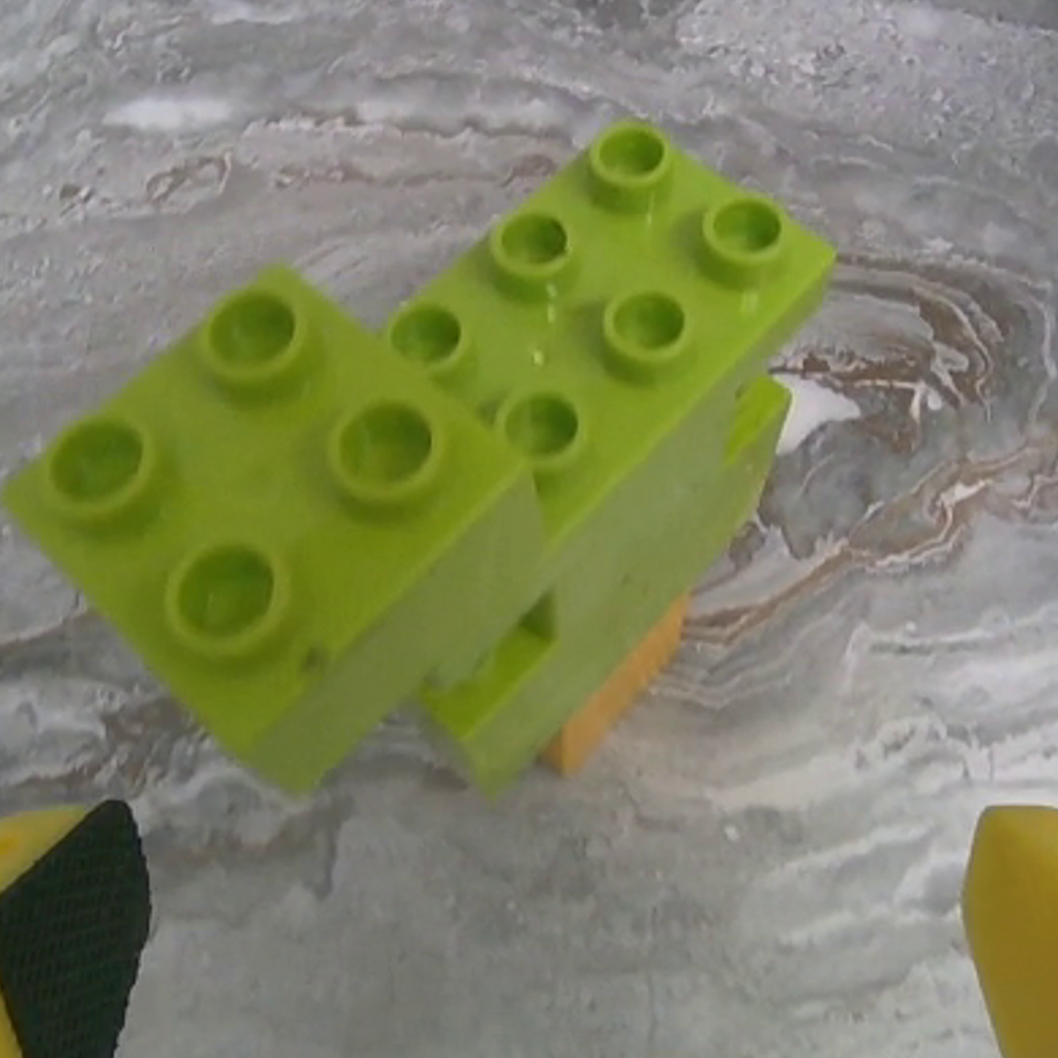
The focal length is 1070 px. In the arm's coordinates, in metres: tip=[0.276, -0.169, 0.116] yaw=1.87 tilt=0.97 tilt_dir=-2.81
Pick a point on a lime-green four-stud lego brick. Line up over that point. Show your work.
Lime-green four-stud lego brick: at (291, 519)
Going straight down, the gripper lands at: (572, 968)
Gap right in the image ≈ -0.019 m
Gap up in the image ≈ 0.021 m
Image right, in the arm's axes = (cos(yaw), sin(yaw)) = (cos(1.87), sin(1.87)) = (-0.295, 0.956)
Image up, in the arm's axes = (-sin(yaw), cos(yaw)) = (-0.956, -0.295)
Move = gap right * image right + gap up * image up = -0.019 * (-0.295, 0.956) + 0.021 * (-0.956, -0.295) = (-0.014, -0.024) m
Goal = tip + move = (0.276, -0.169) + (-0.014, -0.024) = (0.262, -0.193) m
Length of the move = sqrt((-0.014)^2 + (-0.024)^2) = 0.028 m
Lined up before the move (within 0.02 m)? 0.028 >= 0.02, so no
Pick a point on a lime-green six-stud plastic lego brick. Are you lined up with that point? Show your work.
Lime-green six-stud plastic lego brick: at (611, 326)
Going straight down, the gripper lands at: (572, 968)
Gap right in the image ≈ 0.007 m
Gap up in the image ≈ 0.050 m
Image right, in the arm's axes = (cos(yaw), sin(yaw)) = (cos(1.87), sin(1.87)) = (-0.295, 0.956)
Image up, in the arm's axes = (-sin(yaw), cos(yaw)) = (-0.956, -0.295)
Move = gap right * image right + gap up * image up = 0.007 * (-0.295, 0.956) + 0.050 * (-0.956, -0.295) = (-0.050, -0.008) m
Goal = tip + move = (0.276, -0.169) + (-0.050, -0.008) = (0.226, -0.177) m
Length of the move = sqrt((-0.050)^2 + (-0.008)^2) = 0.051 m
Lined up (within 0.02 m)? 0.051 >= 0.02, so no
